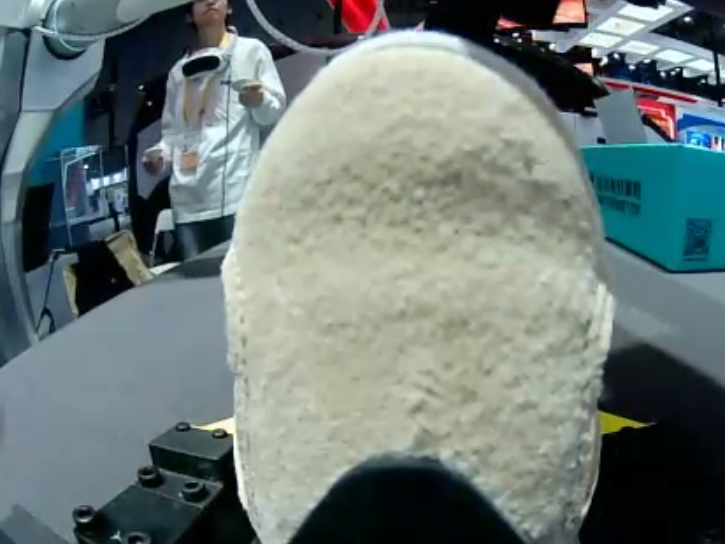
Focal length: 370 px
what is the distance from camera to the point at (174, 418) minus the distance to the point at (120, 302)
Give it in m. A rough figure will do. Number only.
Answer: -0.18
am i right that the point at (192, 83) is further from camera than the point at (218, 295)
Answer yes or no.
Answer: yes
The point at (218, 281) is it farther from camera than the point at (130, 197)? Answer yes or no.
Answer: no
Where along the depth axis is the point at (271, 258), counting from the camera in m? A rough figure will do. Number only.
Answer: 0.06
